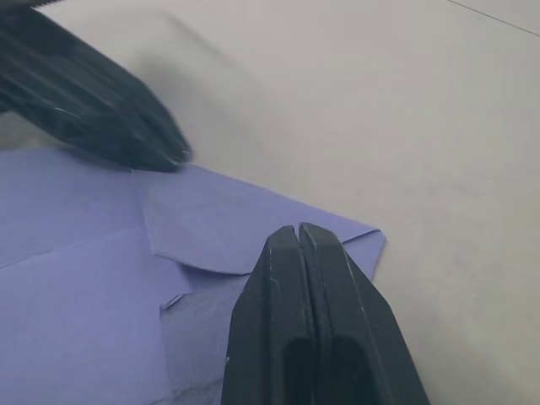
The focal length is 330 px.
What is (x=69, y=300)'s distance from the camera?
95 mm

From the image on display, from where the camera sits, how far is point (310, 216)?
0.12 m

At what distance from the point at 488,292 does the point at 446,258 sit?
1.5 centimetres

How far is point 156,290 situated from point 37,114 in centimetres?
8.2

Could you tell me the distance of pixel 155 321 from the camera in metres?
0.09

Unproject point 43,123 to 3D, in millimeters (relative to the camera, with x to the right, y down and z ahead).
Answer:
(-85, -29, 122)

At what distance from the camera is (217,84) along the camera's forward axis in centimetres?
17.7

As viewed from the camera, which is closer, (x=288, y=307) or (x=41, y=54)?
(x=288, y=307)

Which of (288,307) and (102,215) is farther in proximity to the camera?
(102,215)

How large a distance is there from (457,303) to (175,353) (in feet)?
0.27

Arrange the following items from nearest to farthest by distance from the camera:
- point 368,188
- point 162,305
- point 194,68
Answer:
point 162,305 < point 368,188 < point 194,68

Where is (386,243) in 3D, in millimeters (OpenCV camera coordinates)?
(40, 15, 112)

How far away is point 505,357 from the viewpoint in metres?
0.09

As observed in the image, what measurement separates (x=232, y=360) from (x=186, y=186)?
7.7 centimetres

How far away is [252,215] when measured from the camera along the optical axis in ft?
0.37

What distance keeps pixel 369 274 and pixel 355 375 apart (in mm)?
51

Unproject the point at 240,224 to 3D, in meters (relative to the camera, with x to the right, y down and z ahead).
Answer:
(-0.010, 0.008, 0.110)

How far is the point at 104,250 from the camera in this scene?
0.10 metres

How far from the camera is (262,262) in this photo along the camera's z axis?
2.88 inches

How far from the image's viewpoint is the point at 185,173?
0.13 meters

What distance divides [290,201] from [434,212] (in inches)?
2.06

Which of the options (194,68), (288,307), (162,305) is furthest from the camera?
(194,68)

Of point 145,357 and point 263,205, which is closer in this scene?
point 145,357
